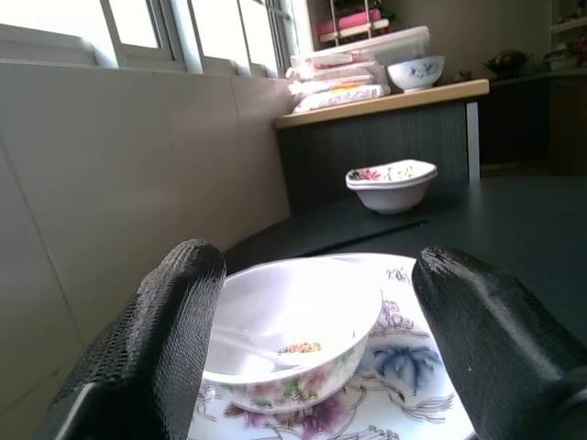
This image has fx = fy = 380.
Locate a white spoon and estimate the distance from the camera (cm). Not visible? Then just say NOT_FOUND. x=242, y=353, 25.6 centimeters
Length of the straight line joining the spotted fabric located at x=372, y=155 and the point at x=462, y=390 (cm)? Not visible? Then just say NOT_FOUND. NOT_FOUND
